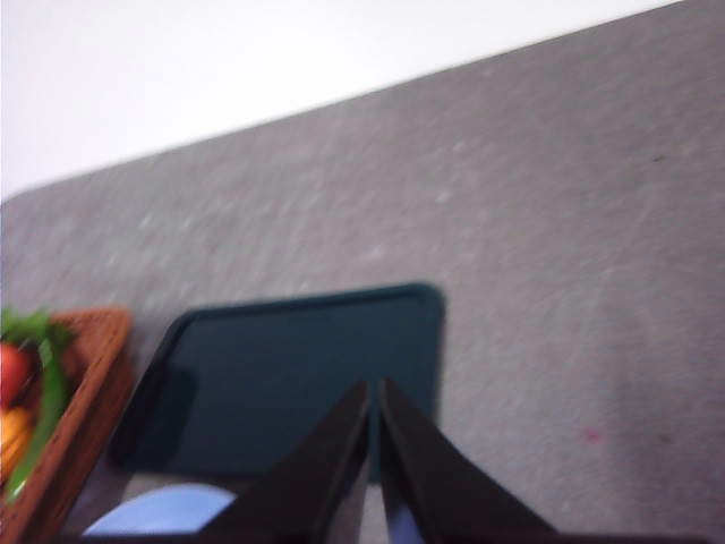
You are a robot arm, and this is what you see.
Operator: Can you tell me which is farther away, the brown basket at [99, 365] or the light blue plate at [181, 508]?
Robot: the brown basket
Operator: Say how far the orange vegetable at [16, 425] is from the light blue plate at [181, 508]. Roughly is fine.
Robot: 19 centimetres
